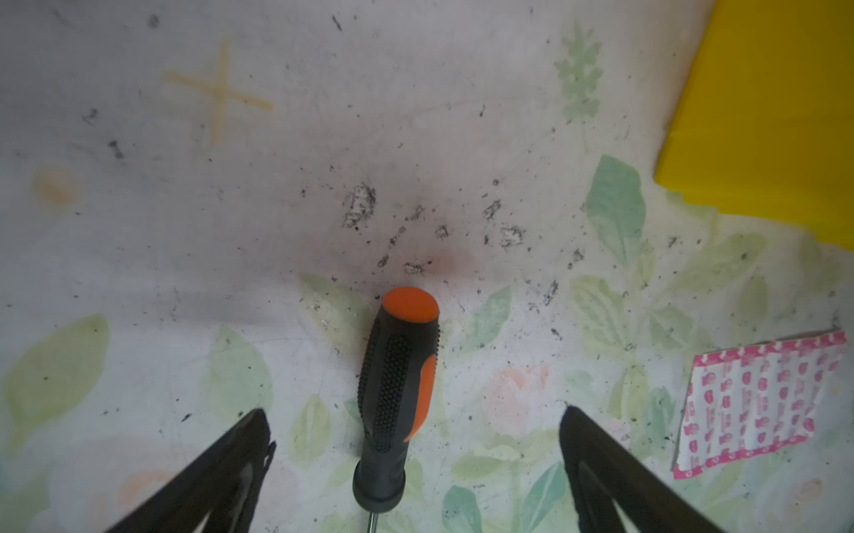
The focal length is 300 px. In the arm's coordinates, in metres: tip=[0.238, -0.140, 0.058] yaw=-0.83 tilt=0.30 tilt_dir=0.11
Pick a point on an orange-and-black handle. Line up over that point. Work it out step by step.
Orange-and-black handle: at (398, 367)
Going straight down, the gripper lands at: (405, 389)
Gap right in the picture ≈ -0.003 m
Gap up in the picture ≈ 0.008 m
Picture right, in the arm's axes = (cos(yaw), sin(yaw)) = (cos(-0.83), sin(-0.83)) = (0.675, -0.738)
Picture up, in the arm's axes = (-sin(yaw), cos(yaw)) = (0.738, 0.675)
Move = gap right · picture right + gap up · picture up = -0.003 · (0.675, -0.738) + 0.008 · (0.738, 0.675) = (0.004, 0.008) m
New position = tip + move = (0.238, -0.140) + (0.004, 0.008) = (0.242, -0.132) m
Length of the move = √(0.004² + 0.008²) = 0.009 m
Lined up already (within 0.02 m)? 0.009 < 0.02, so yes
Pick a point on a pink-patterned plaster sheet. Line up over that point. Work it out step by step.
Pink-patterned plaster sheet: at (757, 387)
Going straight down, the gripper lands at: (405, 389)
Gap right in the picture ≈ 0.237 m
Gap up in the picture ≈ -0.051 m
Picture right, in the arm's axes = (cos(yaw), sin(yaw)) = (cos(-0.83), sin(-0.83)) = (0.675, -0.738)
Picture up, in the arm's axes = (-sin(yaw), cos(yaw)) = (0.738, 0.675)
Move = gap right · picture right + gap up · picture up = 0.237 · (0.675, -0.738) + (-0.051) · (0.738, 0.675) = (0.122, -0.209) m
New position = tip + move = (0.238, -0.140) + (0.122, -0.209) = (0.360, -0.349) m
Length of the move = √(0.122² + (-0.209)²) = 0.242 m
Lined up already (within 0.02 m)? 0.242 ≥ 0.02, so no
